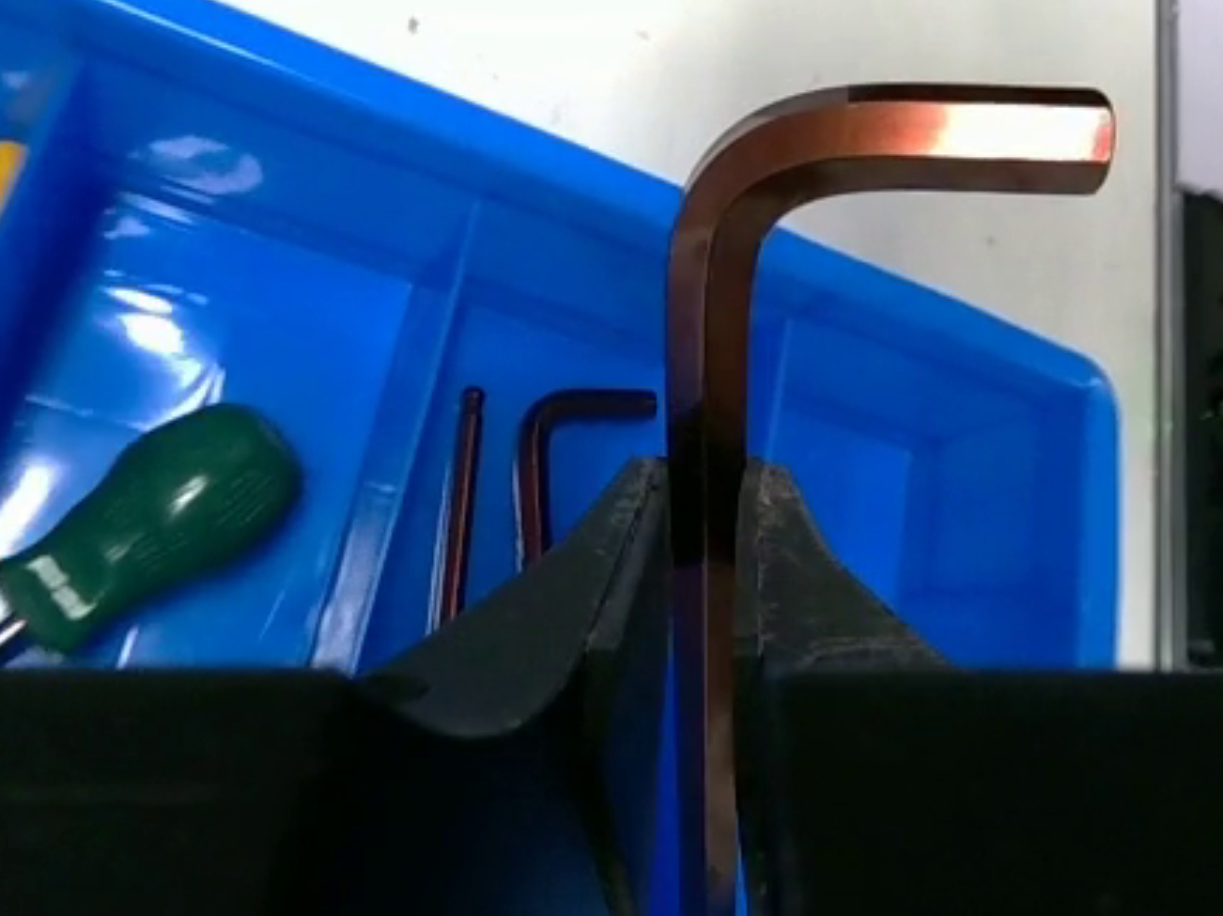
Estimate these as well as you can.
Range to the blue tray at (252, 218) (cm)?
27.0cm
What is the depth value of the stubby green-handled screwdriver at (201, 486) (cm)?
22.7cm
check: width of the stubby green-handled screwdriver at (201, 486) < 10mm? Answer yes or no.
no
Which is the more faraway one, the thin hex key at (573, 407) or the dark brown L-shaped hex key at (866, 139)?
the thin hex key
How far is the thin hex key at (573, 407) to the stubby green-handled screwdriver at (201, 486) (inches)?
3.9in
